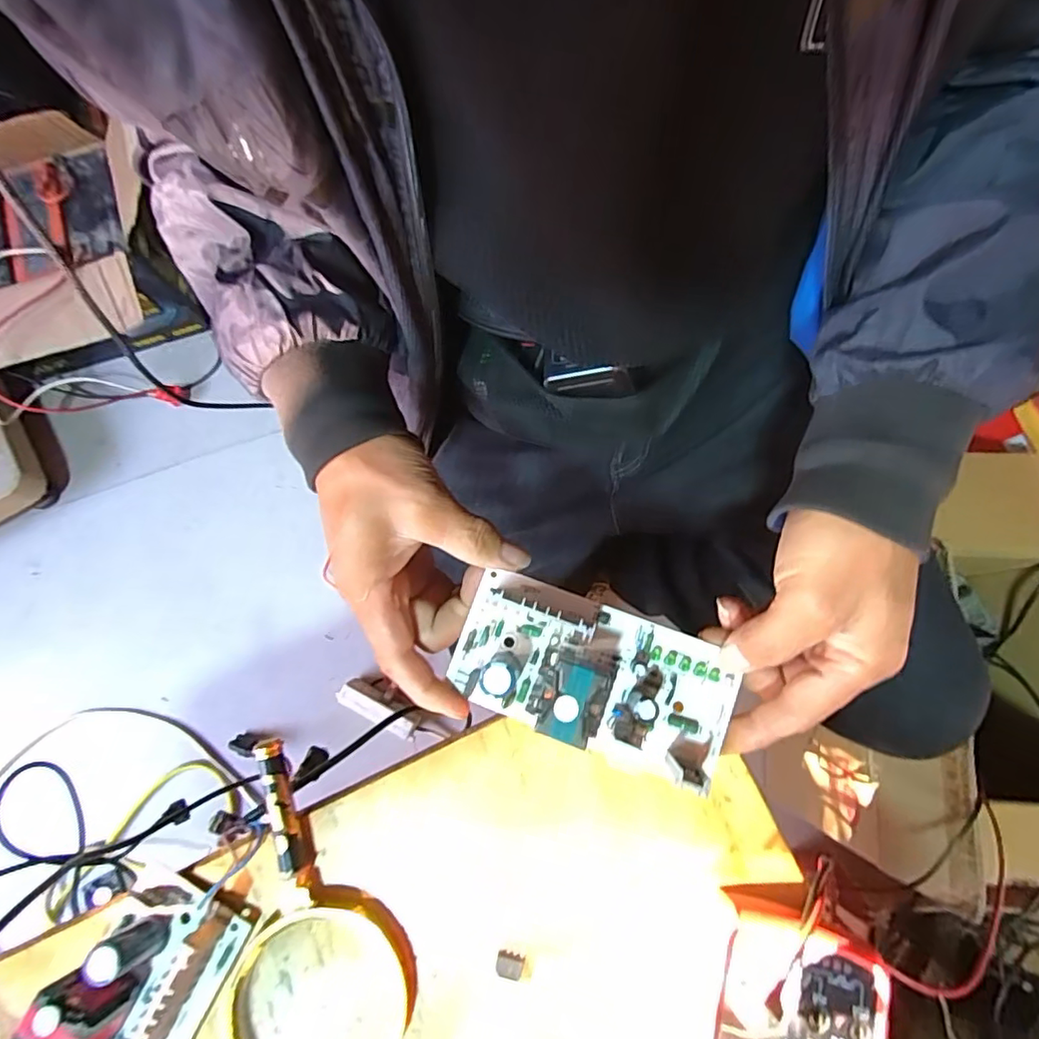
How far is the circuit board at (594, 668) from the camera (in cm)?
28.4
